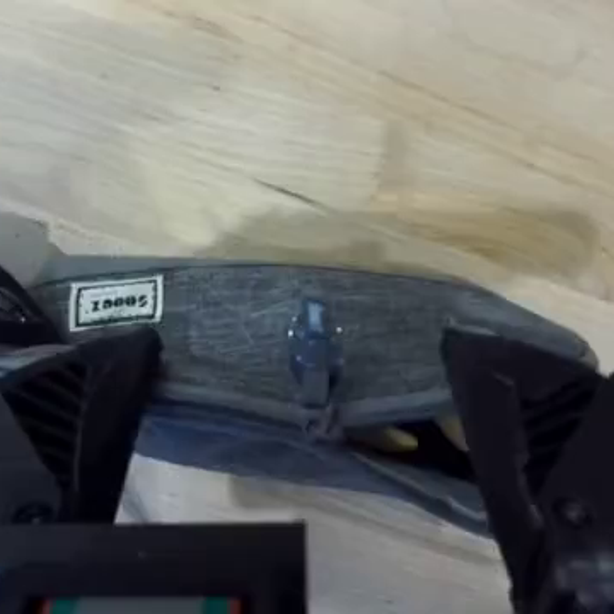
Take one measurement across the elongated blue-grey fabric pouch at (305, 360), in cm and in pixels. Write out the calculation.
Real size ≈ 8.2 cm
Endpoints: (279, 477), (327, 268)
Apparent size = √((327 - 279)² + (477 - 268)²) = 214 px
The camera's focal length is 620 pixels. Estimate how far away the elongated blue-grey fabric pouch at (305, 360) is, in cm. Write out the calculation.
Depth = focal length · real size / apparent size = 620 · 8.2 / 214 = 23.8 cm
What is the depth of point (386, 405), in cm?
22.2
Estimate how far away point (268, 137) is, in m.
0.28
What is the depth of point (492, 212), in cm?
28.6
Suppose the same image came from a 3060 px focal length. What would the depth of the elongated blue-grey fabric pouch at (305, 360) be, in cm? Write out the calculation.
Depth = focal length · real size / apparent size = 3060 · 8.2 / 214 = 117.3 cm
